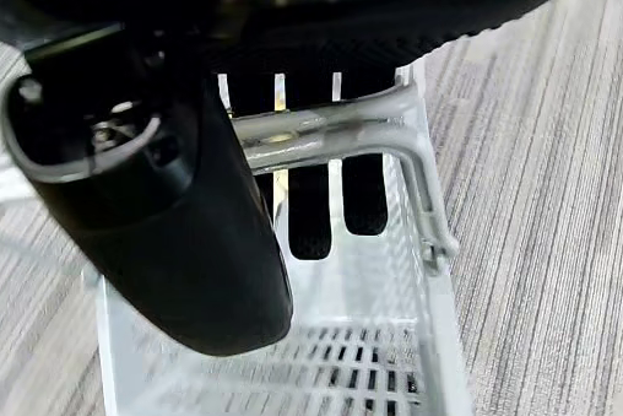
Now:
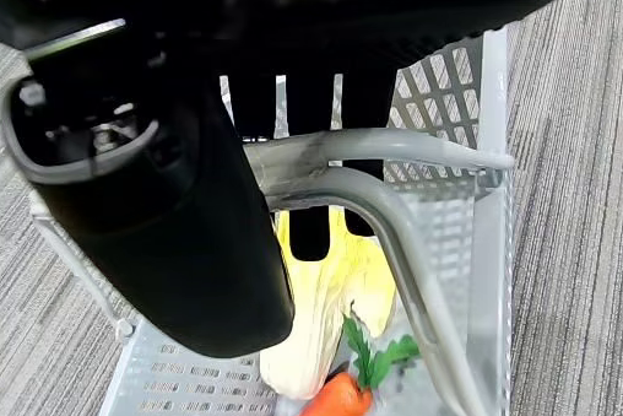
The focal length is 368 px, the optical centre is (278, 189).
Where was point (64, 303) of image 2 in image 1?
[2, 218]
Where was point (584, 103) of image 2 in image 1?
[527, 43]
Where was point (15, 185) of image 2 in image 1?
out of view
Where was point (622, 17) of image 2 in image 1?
out of view
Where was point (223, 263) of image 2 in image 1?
on the gripper
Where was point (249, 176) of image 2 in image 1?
on the gripper
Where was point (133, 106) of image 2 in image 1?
on the gripper
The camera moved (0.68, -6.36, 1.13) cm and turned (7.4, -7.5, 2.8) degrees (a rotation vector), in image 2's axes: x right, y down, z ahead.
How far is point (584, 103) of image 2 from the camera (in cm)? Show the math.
In image 1: (527, 43)
Lens distortion: small
Corrected for the turn = (527, 43) rotated by (-7.4, 7.5, -2.8) degrees = (583, 70)
Disparity in y = 70 - 103 = -33 px
Pixels from centre = 70 - 189 = -119 px
Depth = (focal length * move down - pixels from centre * move ahead) / disparity = (368 * (-6.36) - (-119) * 1.13) / (-33) = (-2340.48 - (-134.47)) / (-33) = -2206.01 / (-33) = 66.8 cm
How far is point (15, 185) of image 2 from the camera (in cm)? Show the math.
In image 1: out of view, so can't triangulate
Estimated depth: about 111.3 cm
